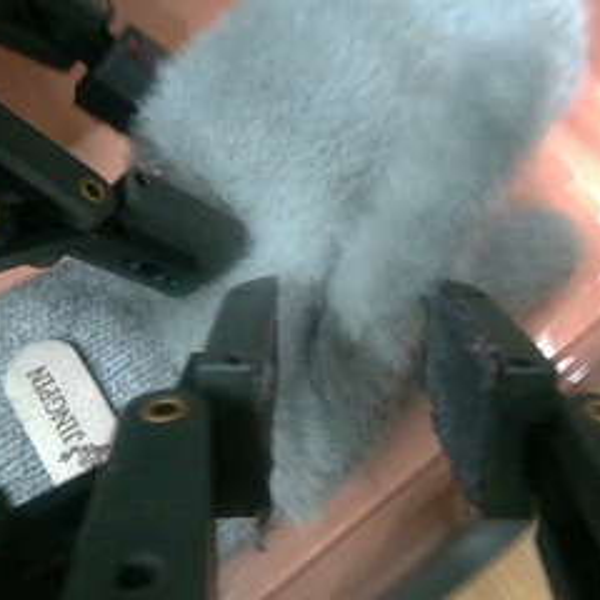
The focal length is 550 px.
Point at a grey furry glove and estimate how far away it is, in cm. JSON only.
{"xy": [358, 138], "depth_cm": 12.5}
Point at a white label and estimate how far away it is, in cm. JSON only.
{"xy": [58, 406], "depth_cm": 11.2}
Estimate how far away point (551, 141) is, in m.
0.189
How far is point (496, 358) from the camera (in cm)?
7.3
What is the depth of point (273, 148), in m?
0.124
